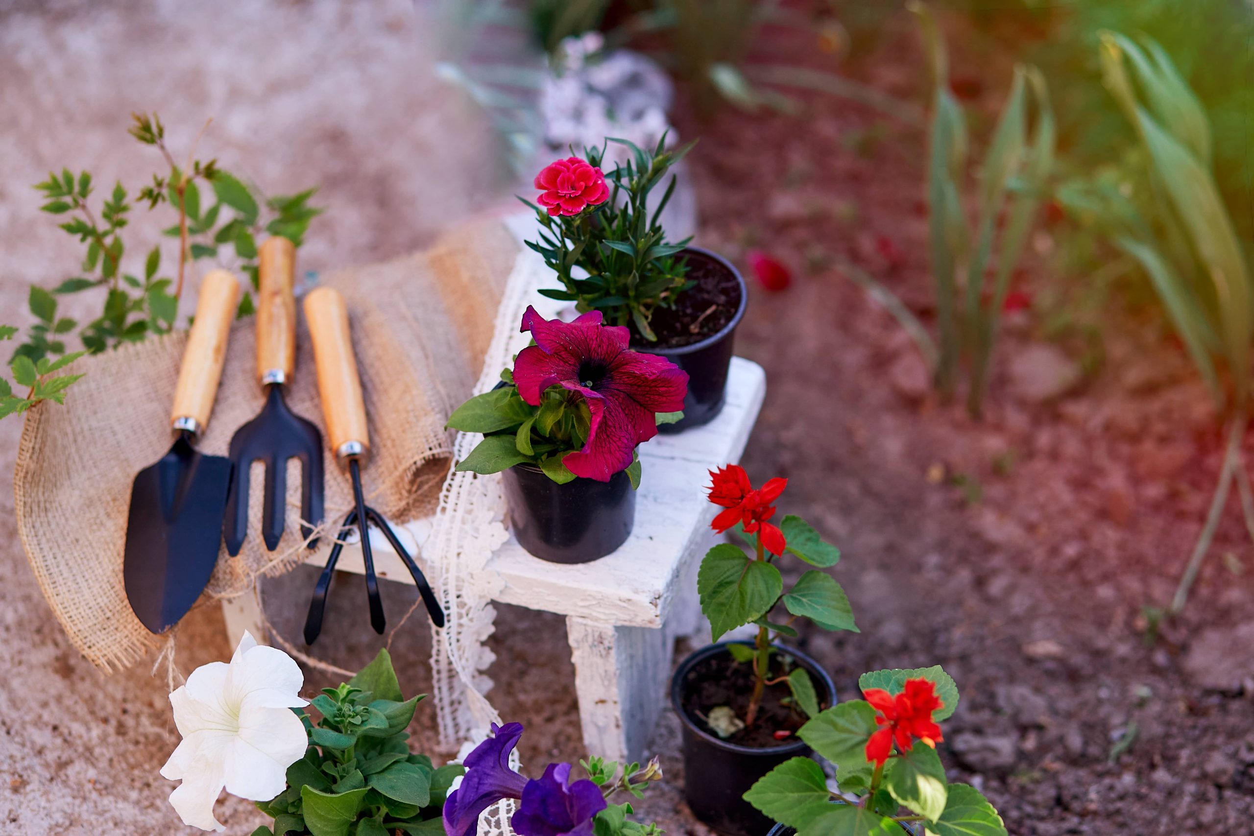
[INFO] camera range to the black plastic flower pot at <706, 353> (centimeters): 82.0
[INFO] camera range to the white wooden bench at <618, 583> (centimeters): 79.5
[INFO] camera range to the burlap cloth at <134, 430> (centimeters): 86.9
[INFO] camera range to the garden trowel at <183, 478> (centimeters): 83.7
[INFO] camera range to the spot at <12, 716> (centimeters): 86.8
